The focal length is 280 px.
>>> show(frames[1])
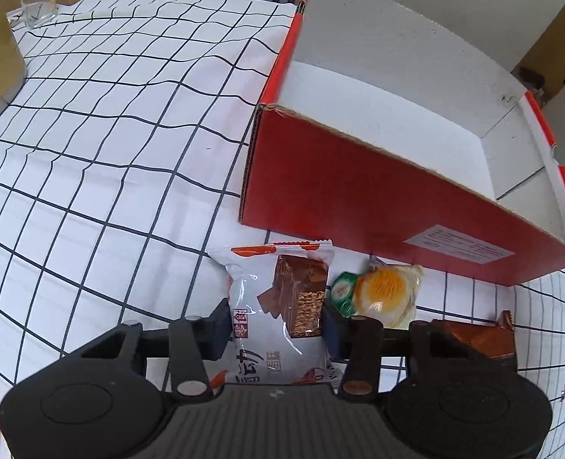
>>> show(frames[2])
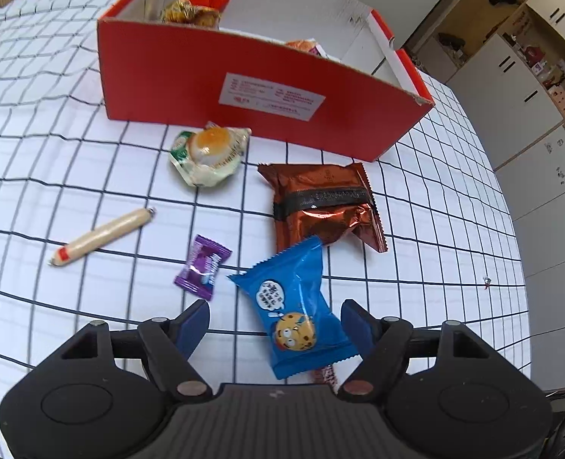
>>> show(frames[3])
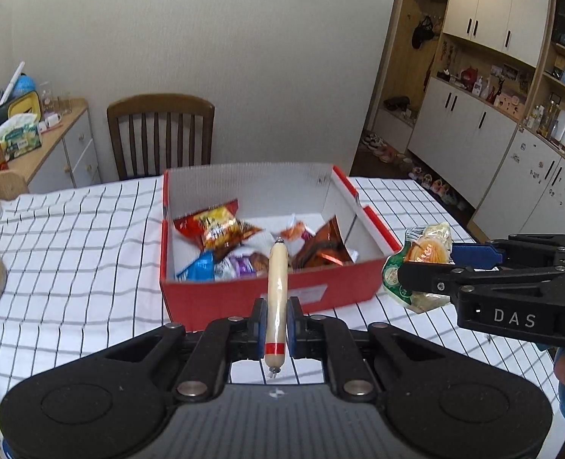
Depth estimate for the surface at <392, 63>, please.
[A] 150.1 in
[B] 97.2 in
B
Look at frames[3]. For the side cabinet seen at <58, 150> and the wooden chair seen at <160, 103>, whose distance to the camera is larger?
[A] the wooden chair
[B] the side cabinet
A
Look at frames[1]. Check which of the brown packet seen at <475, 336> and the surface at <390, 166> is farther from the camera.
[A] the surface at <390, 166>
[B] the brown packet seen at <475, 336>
B
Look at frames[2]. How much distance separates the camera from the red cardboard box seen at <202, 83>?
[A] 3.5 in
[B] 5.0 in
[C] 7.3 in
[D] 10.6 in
C
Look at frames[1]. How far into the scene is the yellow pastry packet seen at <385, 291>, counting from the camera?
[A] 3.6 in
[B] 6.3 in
B
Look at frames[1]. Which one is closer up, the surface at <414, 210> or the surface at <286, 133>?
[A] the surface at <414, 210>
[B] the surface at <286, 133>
B
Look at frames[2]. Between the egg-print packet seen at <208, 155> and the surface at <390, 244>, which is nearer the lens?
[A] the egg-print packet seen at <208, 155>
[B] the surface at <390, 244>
A
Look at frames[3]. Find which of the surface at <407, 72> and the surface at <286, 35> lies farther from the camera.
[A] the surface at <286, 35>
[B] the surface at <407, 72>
B
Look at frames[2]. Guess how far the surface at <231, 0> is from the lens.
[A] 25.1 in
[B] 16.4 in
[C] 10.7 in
C
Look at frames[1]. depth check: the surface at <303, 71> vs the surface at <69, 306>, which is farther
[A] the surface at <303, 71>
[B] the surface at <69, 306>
A
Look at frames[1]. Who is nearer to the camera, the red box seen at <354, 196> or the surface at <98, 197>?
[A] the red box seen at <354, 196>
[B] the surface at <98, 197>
A
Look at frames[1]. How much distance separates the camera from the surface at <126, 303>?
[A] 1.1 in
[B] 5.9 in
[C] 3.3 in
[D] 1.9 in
B
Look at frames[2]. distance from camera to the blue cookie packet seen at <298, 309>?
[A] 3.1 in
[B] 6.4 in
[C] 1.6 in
B
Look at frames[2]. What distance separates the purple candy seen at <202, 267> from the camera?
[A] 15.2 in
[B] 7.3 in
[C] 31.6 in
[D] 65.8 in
B
